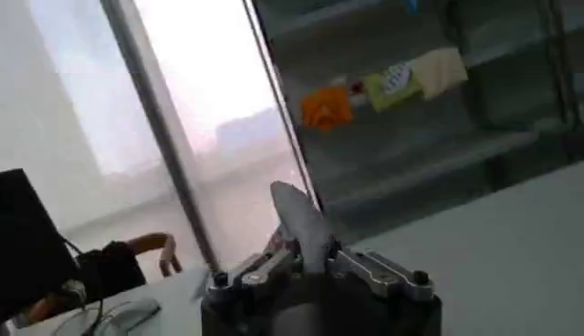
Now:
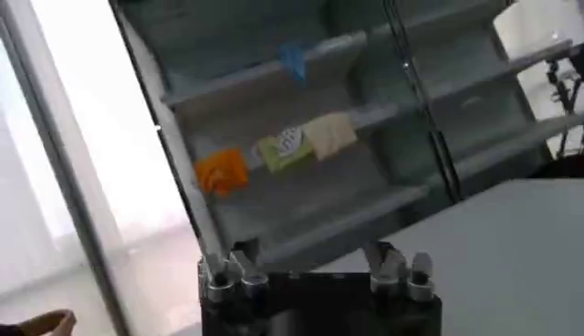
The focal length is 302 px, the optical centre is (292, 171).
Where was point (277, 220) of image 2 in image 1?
[361, 162]
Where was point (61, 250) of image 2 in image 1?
[152, 182]
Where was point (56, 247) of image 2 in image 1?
[148, 179]
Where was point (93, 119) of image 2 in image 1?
[176, 54]
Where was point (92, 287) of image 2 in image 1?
[181, 216]
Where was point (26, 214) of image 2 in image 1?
[121, 147]
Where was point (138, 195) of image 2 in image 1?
[220, 133]
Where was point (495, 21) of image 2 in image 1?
out of view
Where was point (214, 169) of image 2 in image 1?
[321, 105]
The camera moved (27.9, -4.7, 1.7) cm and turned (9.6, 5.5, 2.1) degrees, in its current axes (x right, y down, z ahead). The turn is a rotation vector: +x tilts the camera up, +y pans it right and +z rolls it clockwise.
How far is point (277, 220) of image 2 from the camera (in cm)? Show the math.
Match in image 1: (361, 162)
Lens distortion: small
Corrected for the turn = (361, 162) rotated by (-9.6, -5.5, -2.1) degrees = (332, 211)
Shift in x = 332 - 277 = 55 px
Pixels from centre = 332 - 292 = 40 px
Depth = (focal length * move right - pixels from centre * move ahead) / shift = (302 * 27.9 - 40 * 1.7) / 55 = (8425.8 - 68) / 55 = 8357.8 / 55 = 152.0 cm
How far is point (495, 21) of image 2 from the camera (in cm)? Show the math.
Match in image 1: out of view, so can't triangulate
Depth: about 174.9 cm
